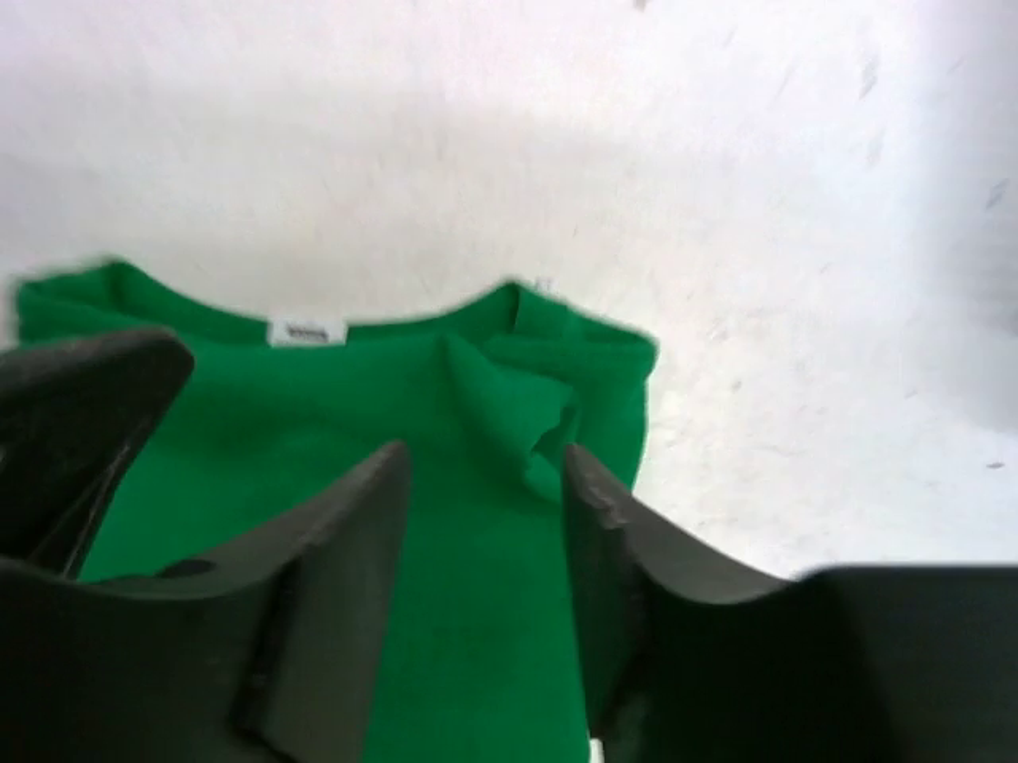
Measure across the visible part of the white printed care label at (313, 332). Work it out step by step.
Actual size ≈ 3.2 cm
Opposite edges: (269, 332), (345, 332)
Size in the image = 345 − 269 = 76 px
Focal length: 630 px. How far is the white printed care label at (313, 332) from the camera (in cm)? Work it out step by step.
Depth = focal length × actual size ÷ size in the image = 630 × 3.2 ÷ 76 = 26.5 cm
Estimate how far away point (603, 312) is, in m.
0.27
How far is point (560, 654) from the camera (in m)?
0.23
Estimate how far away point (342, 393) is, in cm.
22.7
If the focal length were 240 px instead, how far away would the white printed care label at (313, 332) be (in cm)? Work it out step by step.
Depth = focal length × actual size ÷ size in the image = 240 × 3.2 ÷ 76 = 10.1 cm
